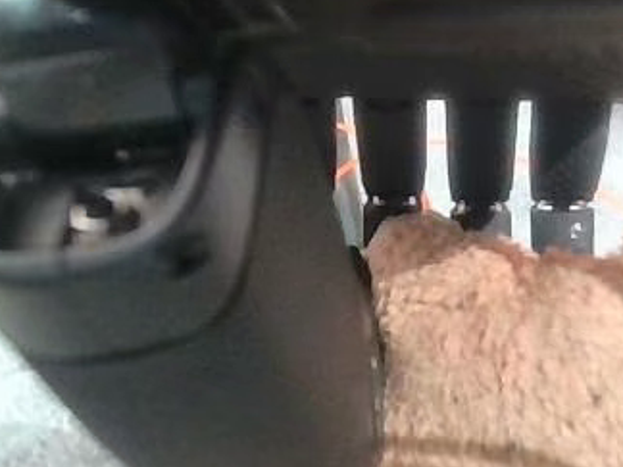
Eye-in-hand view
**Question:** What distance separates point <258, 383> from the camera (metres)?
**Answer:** 0.075m

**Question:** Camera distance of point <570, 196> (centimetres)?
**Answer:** 12.0cm

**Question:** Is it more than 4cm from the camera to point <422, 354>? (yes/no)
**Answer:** yes

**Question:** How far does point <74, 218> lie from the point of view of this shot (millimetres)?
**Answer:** 62mm

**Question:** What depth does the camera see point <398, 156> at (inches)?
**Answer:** 4.8in

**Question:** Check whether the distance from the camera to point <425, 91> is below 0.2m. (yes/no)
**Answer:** yes

